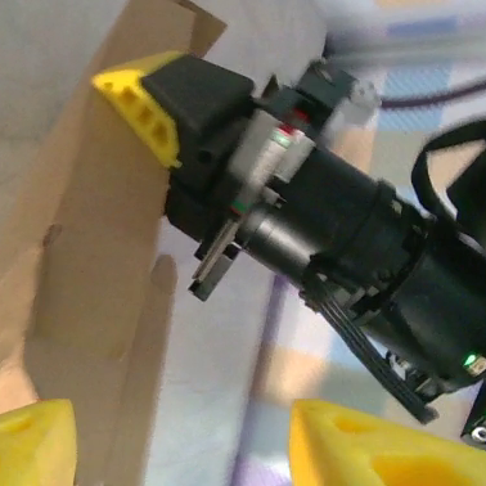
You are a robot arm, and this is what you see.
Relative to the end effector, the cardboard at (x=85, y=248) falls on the left.
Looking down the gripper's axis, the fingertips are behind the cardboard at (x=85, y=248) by 8.6 cm.
